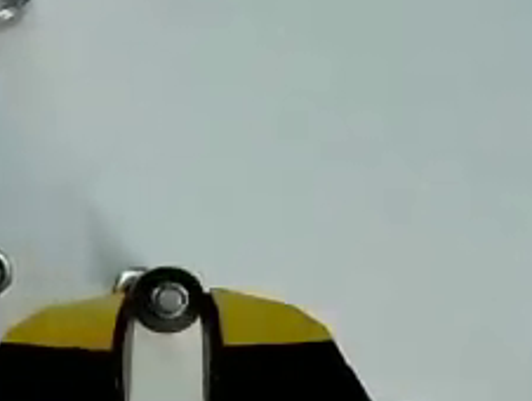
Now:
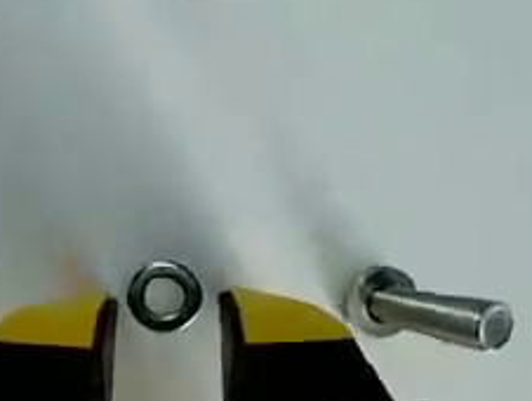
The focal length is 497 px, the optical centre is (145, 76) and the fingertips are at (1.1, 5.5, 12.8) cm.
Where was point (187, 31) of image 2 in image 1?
[13, 84]
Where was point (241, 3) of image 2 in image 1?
[56, 64]
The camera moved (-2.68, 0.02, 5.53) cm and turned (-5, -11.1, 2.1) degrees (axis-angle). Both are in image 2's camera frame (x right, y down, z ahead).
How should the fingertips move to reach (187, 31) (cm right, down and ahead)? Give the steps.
Same point in image 1: (13, 84)
Lens distortion: small
With the camera's turn undone = (13, 84) rotated by (5, 11.1, -2.1) degrees = (112, 44)
Disparity in x = 112 − 187 = -75 px
Pixels from centre = 112 − 145 = -33 px
Depth = (focal length × move right − pixels from centre × move ahead) / disparity = (497 × (-2.68) − (-33) × 5.53) / (-75) = (-1331.96 − (-182.49)) / (-75) = -1149.47 / (-75) = 15.3 cm
Right of the camera = (x − centre x) × depth / focal length = (187 − 145) × 15.3 / 497 = 1.3 cm
Down from the camera = (y − centre y) × depth / focal length = (31 − 76) × 15.3 / 497 = -1.4 cm
From the fingertips = (right, down, depth) − fingertips = (1.3, -1.4, 15.3) − (1.1, 5.5, 12.8) = (0.2, -6.9, 2.5) cm
Would closing now pinch that exact spot? no
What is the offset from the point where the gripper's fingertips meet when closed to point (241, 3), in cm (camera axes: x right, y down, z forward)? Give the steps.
Same point in image 1: (56, 64)
Lens distortion: small
With the camera's turn undone = (56, 64) rotated by (5, 11.1, -2.1) degrees = (152, 22)
Disparity in x = 152 − 241 = -89 px
Pixels from centre = 152 − 145 = 7 px
Depth = (focal length × move right − pixels from centre × move ahead) / disparity = (497 × (-2.68) − 7 × 5.53) / (-89) = (-1331.96 − 38.71) / (-89) = -1370.67 / (-89) = 15.4 cm
Right of the camera = (x − centre x) × depth / focal length = (241 − 145) × 15.4 / 497 = 3.0 cm
Down from the camera = (y − centre y) × depth / focal length = (3 − 76) × 15.4 / 497 = -2.3 cm
From the fingertips = (right, down, depth) − fingertips = (3.0, -2.3, 15.4) − (1.1, 5.5, 12.8) = (1.9, -7.8, 2.6) cm
Would closing now pinch that exact spot? no
